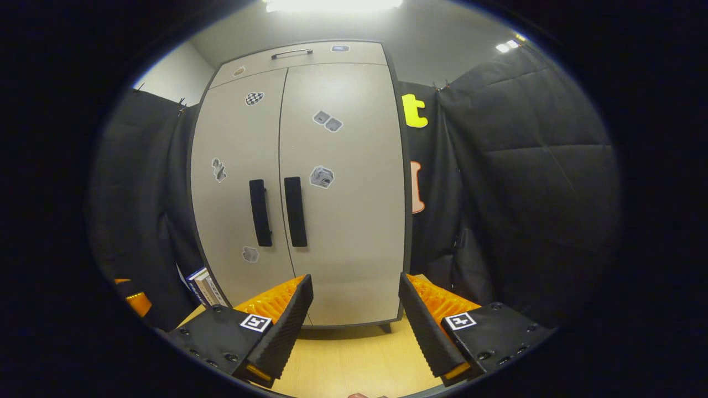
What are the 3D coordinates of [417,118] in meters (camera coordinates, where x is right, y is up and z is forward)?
(0.370, 0.574, 0.904)

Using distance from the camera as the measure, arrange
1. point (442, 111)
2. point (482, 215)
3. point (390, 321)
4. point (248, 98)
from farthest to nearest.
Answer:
point (442, 111) > point (482, 215) > point (390, 321) > point (248, 98)

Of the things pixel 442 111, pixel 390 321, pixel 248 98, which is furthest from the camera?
pixel 442 111

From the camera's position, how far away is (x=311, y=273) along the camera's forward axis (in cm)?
35.0

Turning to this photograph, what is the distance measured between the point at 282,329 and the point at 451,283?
3.530ft

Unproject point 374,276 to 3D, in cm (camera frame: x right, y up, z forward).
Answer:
(4.2, -18.4, 36.5)

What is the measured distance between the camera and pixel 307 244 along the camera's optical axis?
1.119ft

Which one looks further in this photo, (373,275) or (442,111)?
(442,111)

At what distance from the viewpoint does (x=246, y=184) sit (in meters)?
0.317

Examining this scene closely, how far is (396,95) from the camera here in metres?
0.318

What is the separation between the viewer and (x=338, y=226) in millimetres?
344

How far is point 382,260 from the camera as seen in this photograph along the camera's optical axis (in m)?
0.362

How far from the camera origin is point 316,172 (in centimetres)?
32.8

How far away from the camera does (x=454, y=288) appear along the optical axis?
79.8cm

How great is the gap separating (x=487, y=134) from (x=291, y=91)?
2.355 feet

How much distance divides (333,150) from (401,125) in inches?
6.07

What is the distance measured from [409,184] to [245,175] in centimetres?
33.8

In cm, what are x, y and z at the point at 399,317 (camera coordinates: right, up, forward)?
(12.0, -35.2, 38.3)

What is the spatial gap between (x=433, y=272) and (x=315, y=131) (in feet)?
3.569

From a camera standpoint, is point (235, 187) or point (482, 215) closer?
point (235, 187)

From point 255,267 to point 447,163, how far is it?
97.6 cm

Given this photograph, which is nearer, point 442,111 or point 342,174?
point 342,174

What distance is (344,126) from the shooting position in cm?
32.1
